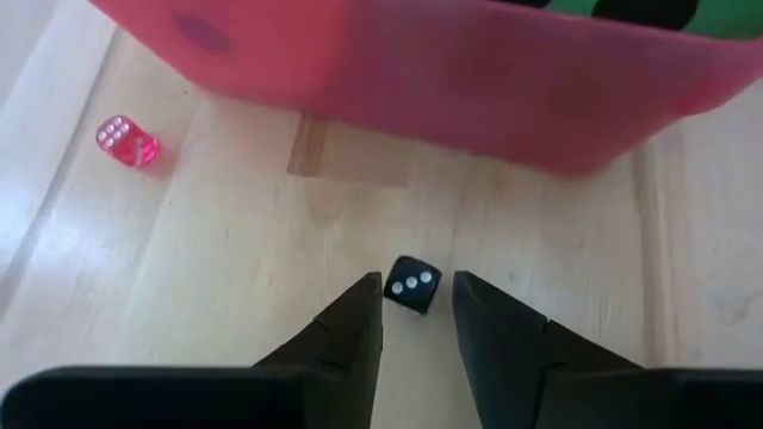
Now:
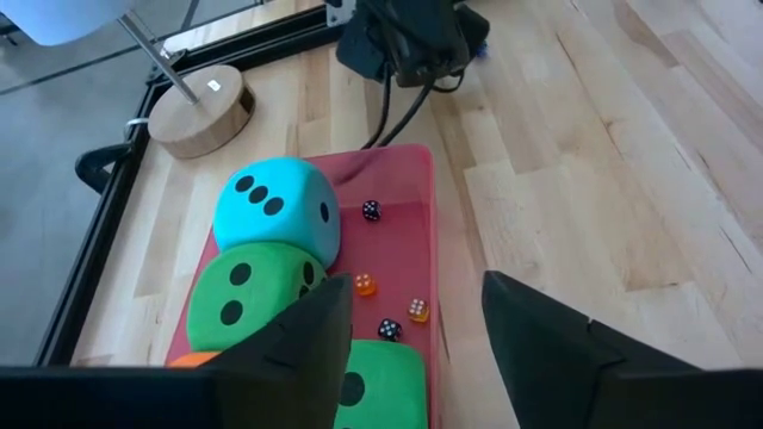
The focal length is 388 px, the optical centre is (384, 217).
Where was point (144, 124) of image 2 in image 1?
out of view
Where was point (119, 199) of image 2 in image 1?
out of view
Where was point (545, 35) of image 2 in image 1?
out of view
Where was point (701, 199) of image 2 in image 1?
out of view
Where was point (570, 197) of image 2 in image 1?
out of view
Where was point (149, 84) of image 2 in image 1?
out of view
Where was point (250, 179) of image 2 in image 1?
out of view
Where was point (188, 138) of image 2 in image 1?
out of view
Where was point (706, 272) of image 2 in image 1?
out of view
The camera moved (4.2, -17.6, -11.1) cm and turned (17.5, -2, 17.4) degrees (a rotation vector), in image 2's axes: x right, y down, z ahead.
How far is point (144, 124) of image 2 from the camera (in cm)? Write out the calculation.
In image 1: out of view, so can't triangulate
Depth ≈ 53.2 cm
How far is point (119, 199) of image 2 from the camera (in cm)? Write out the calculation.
In image 1: out of view, so can't triangulate
Depth ≈ 47.1 cm
